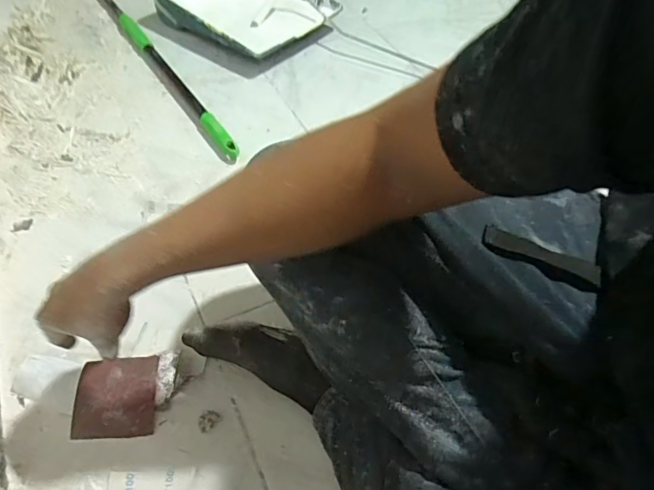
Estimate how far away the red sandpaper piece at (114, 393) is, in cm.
57.9
